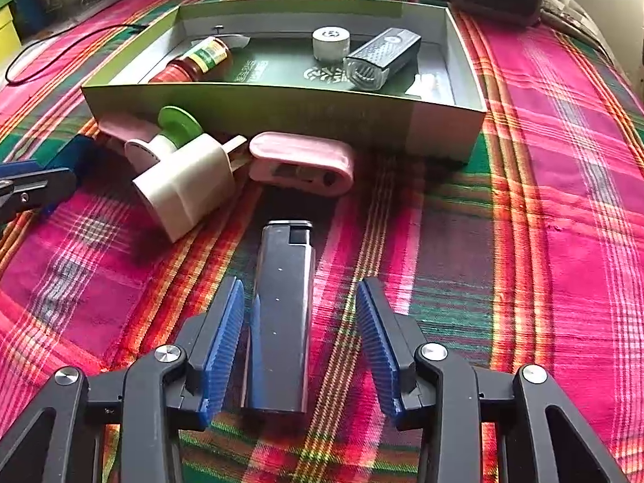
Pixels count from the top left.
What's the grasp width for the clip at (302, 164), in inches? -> 1.0 in
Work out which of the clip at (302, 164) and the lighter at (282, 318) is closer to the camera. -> The lighter
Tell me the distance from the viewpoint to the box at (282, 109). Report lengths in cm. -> 17.1 cm
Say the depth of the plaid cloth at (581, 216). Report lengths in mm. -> 140 mm
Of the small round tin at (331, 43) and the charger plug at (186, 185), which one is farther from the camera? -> The small round tin
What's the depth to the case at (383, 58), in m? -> 0.198 m
